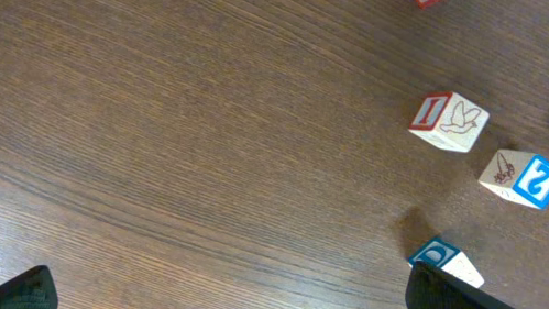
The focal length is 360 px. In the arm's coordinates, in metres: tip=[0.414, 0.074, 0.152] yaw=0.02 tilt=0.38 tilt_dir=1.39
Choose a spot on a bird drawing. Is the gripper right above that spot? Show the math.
Bird drawing: at (464, 117)
Spot straight below the gripper: (214, 184)
Gap right in the picture ≈ 0.163 m
Gap up in the picture ≈ 0.049 m
Picture right, in the arm's axes = (cos(yaw), sin(yaw)) = (cos(0.02), sin(0.02)) = (1.000, 0.020)
Picture up, in the arm's axes = (-sin(yaw), cos(yaw)) = (-0.020, 1.000)
Move = gap right · picture right + gap up · picture up = 0.163 · (1.000, 0.020) + 0.049 · (-0.020, 1.000) = (0.162, 0.052) m
New position = tip + move = (0.414, 0.074) + (0.162, 0.052) = (0.576, 0.126) m
Distance to move = √(0.162² + 0.052²) = 0.170 m
Lined up (within 0.02 m)? 0.170 ≥ 0.02, so no
